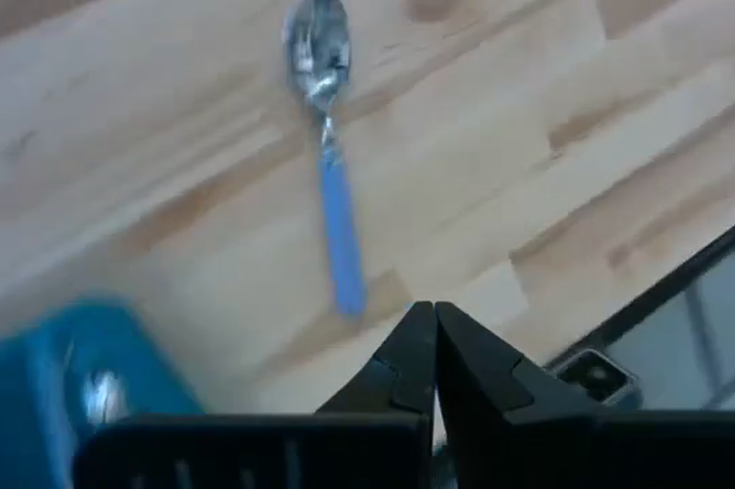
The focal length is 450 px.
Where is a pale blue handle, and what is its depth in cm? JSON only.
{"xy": [344, 255], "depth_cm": 25.1}
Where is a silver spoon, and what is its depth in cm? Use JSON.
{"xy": [317, 34], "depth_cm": 22.2}
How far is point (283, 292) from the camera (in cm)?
24.6
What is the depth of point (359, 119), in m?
0.24
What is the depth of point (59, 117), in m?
0.20
